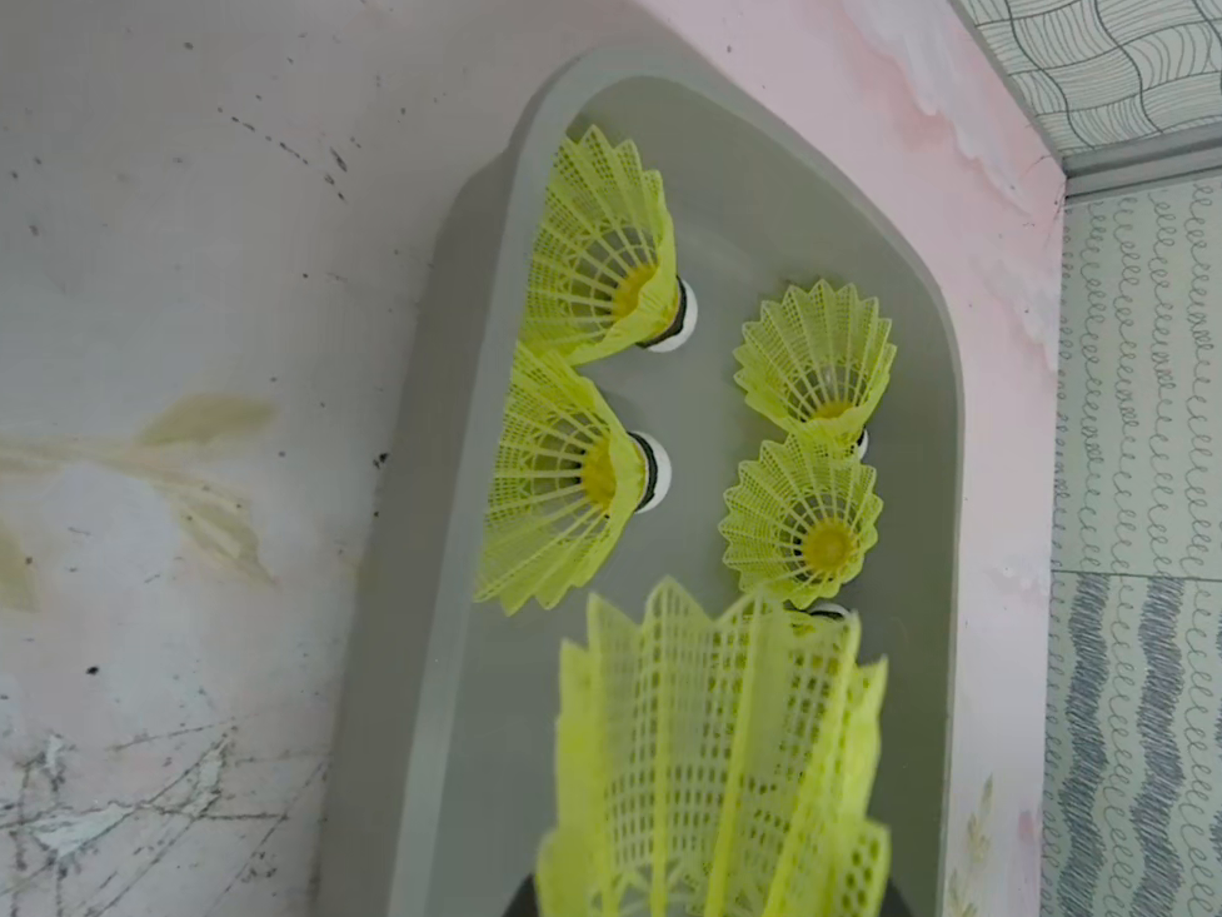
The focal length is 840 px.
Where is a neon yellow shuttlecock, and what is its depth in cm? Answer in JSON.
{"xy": [818, 350], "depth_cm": 34.6}
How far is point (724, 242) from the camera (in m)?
0.33
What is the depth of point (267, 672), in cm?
20.2
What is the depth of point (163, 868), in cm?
18.4
